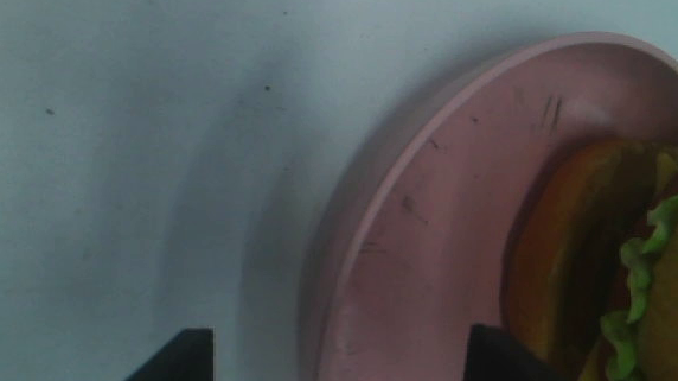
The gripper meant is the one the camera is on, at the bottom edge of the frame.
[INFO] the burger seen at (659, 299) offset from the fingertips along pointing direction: 3.6 cm
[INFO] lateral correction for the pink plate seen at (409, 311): right
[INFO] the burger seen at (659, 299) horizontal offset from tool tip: right 8.5 cm
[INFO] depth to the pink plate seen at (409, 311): 19.0 cm
